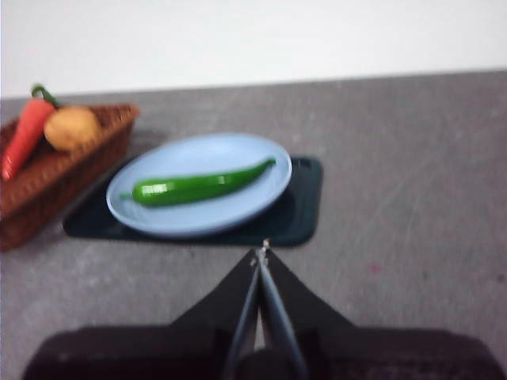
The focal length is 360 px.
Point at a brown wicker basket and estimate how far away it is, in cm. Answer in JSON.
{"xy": [51, 178], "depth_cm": 36.4}
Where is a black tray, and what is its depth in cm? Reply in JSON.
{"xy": [289, 222], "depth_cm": 34.4}
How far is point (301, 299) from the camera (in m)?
0.091
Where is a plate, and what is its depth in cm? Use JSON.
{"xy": [217, 152], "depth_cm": 46.0}
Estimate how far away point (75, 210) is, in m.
0.405
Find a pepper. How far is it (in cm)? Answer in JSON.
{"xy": [157, 191], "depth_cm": 37.0}
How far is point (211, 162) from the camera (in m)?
0.449
